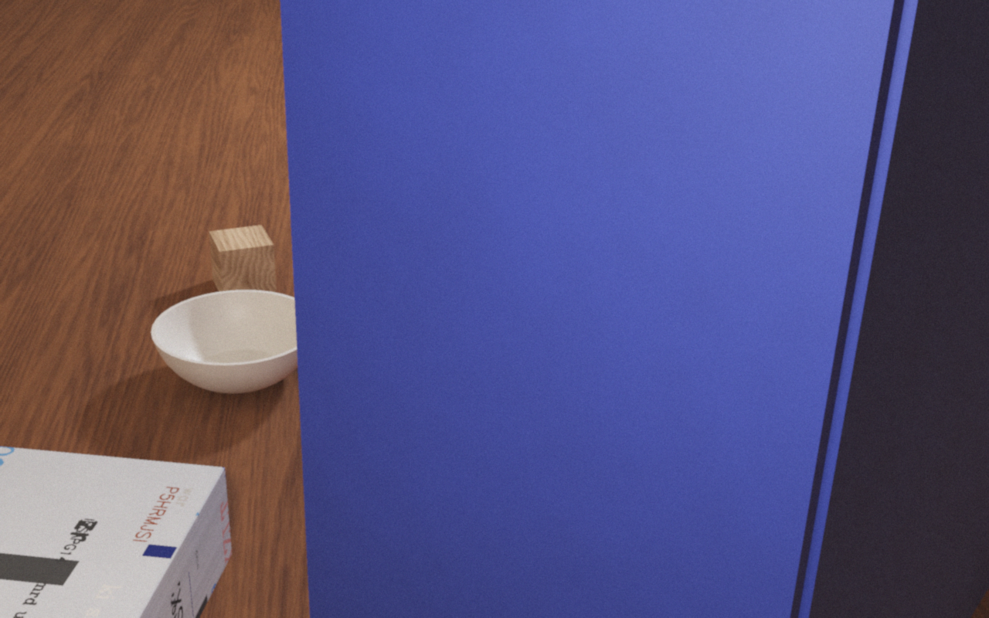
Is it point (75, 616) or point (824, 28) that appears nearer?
point (824, 28)

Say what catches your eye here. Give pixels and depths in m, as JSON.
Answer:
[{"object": "bowl", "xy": [229, 340], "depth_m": 0.967}]

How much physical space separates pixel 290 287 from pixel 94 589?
485mm

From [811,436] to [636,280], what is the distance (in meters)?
0.07

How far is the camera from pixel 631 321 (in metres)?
0.41

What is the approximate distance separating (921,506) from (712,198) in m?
0.21

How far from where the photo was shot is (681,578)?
439 mm

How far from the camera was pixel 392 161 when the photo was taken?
454mm

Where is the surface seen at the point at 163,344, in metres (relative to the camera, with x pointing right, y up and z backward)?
(-0.243, -0.026, -0.918)

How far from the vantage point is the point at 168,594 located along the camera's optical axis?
2.101 ft

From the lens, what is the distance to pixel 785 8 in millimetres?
344

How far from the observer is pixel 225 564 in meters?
0.73

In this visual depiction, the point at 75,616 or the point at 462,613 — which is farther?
the point at 75,616

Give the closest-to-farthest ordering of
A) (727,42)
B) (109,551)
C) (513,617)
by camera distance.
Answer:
(727,42) → (513,617) → (109,551)

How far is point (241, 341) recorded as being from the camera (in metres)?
0.97

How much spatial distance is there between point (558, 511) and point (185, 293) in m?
0.67

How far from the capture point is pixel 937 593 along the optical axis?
0.61 meters

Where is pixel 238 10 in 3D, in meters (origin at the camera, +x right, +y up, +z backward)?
(-0.404, 0.471, -1.975)
